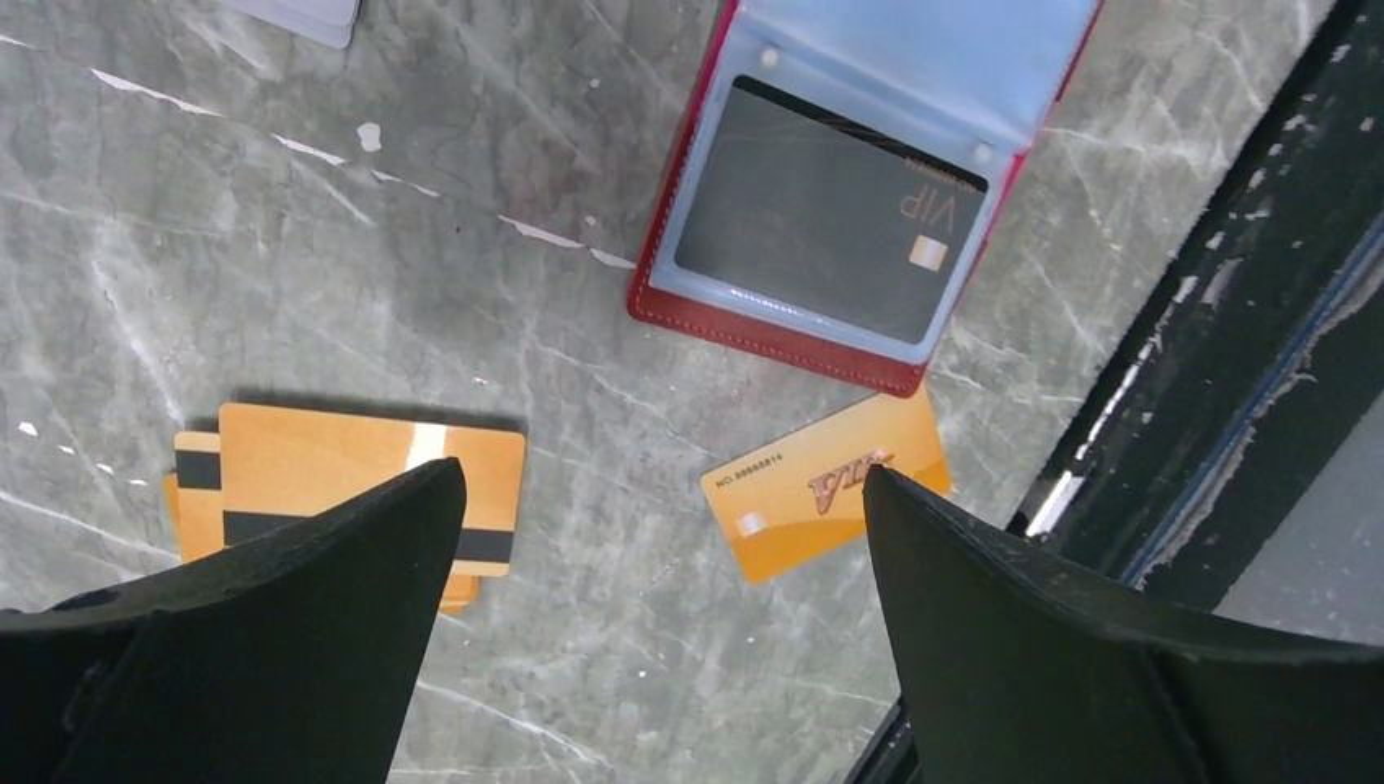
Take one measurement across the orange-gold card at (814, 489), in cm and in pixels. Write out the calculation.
Physical size ≈ 8.5 cm
Edge pixels: (725, 531), (939, 432)
Apparent size = √((939 - 725)² + (531 - 432)²) = 236 px
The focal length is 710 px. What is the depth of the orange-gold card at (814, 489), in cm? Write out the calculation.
Depth = focal length · physical size / apparent size = 710 · 8.5 / 236 = 25.6 cm
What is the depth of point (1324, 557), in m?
0.321
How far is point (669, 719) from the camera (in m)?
0.288
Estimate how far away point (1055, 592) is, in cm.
8.3
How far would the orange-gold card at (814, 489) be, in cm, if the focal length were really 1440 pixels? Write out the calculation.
Depth = focal length · physical size / apparent size = 1440 · 8.5 / 236 = 51.9 cm
